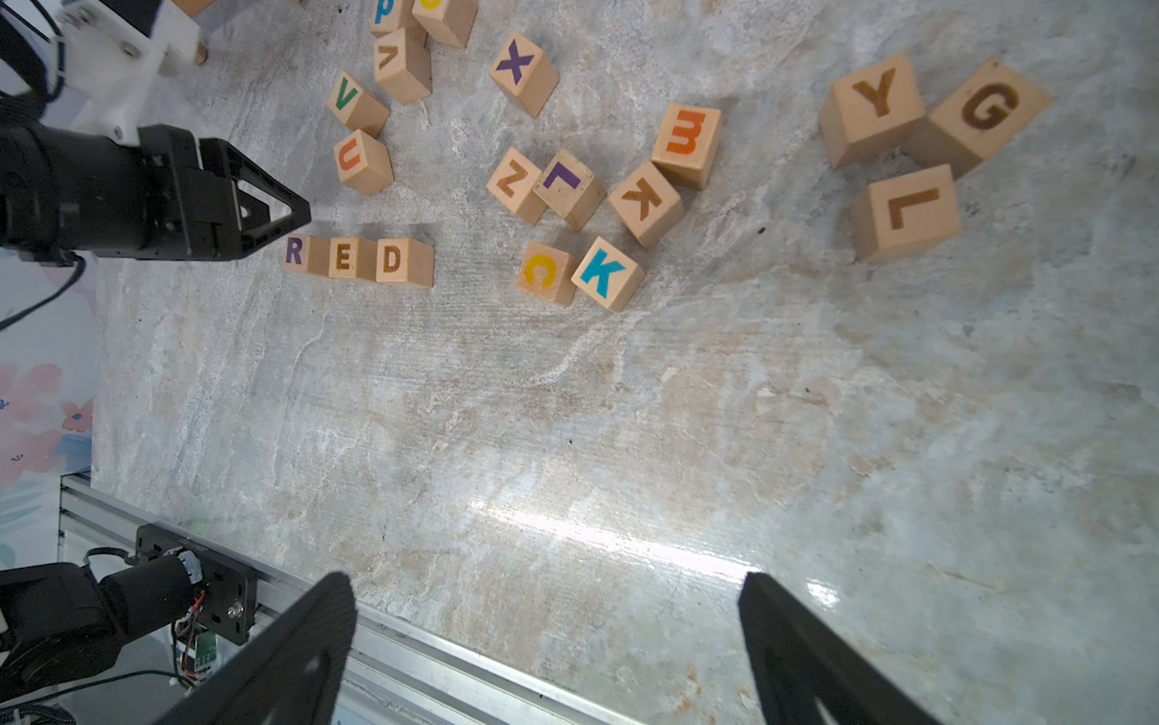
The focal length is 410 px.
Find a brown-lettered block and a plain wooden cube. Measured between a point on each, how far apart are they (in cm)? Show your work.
Brown-lettered block: pixel (996, 104), depth ≈ 17.2 cm
Plain wooden cube: pixel (871, 112), depth ≈ 18.9 cm
Offset in the image plane ≈ 4.1 cm
Depth offset = 18.9 - 17.2 = 1.7 cm
Distance = √(offset in the image plane² + depth offset²) = √(4.1² + 1.7²) = 4.4 cm
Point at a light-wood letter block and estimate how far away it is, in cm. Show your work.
Pixel: (360, 154)
Opposite edges: (337, 167), (390, 158)
Apparent size = √((390 - 337)² + (167 - 158)²) = 54 px
True size ≈ 4.0 cm
Depth = focal length · true size / apparent size = 410 · 4.0 / 54 = 30.4 cm
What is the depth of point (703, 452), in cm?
24.5
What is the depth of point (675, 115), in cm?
22.2
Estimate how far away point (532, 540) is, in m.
0.288
